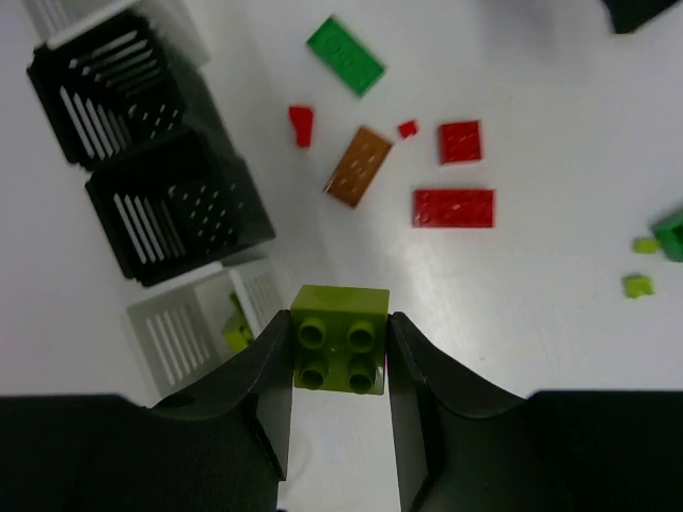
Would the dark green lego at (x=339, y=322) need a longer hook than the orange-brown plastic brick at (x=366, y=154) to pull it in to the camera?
No.
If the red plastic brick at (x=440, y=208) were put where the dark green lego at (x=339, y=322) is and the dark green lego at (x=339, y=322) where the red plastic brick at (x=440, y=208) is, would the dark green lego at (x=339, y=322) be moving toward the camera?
No.
